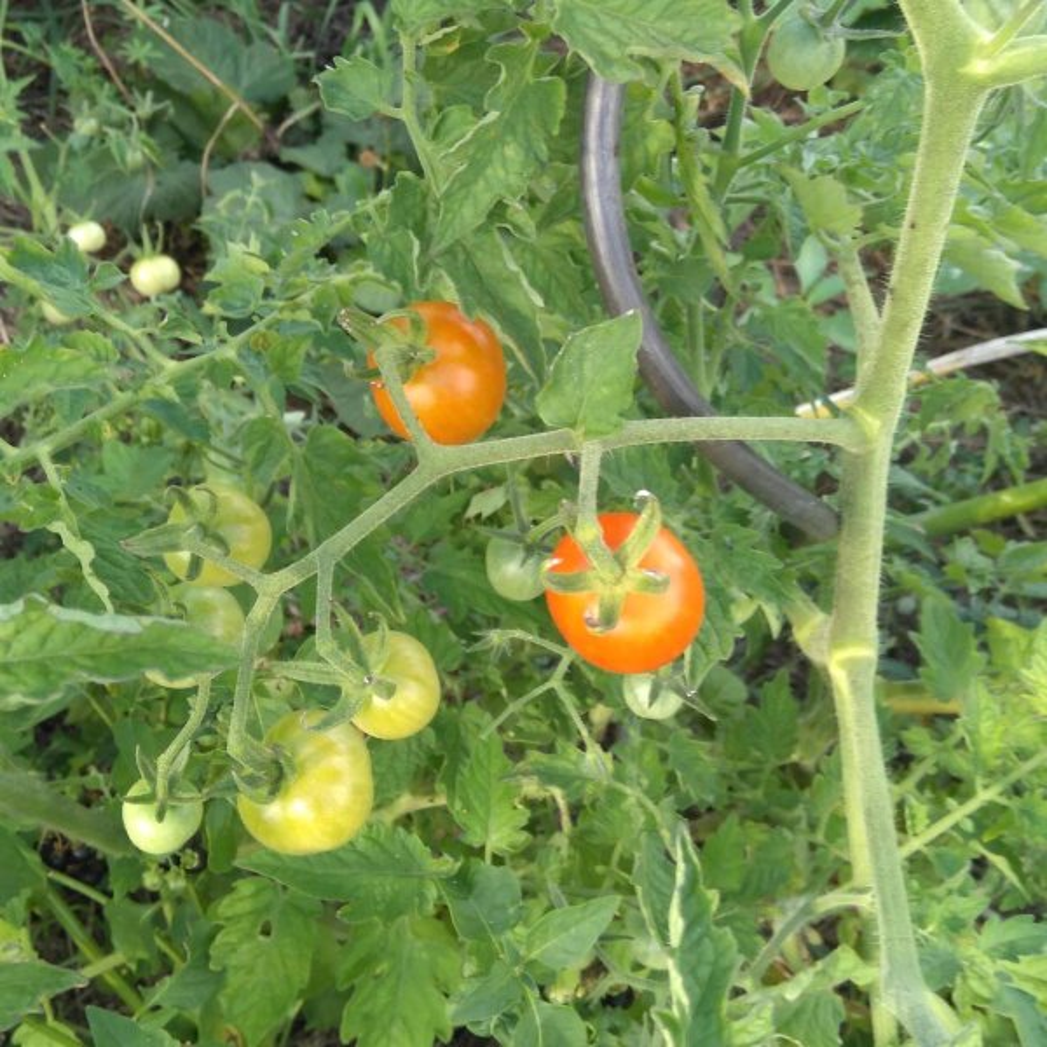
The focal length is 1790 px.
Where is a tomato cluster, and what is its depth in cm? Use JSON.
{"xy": [396, 658], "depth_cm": 42.0}
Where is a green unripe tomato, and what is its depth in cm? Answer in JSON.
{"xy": [313, 787], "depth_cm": 40.3}
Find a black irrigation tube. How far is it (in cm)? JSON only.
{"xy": [655, 342], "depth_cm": 41.9}
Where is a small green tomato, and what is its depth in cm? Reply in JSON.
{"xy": [156, 826], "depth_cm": 41.3}
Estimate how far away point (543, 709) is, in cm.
52.8
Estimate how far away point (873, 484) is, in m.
0.425
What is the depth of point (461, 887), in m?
0.419
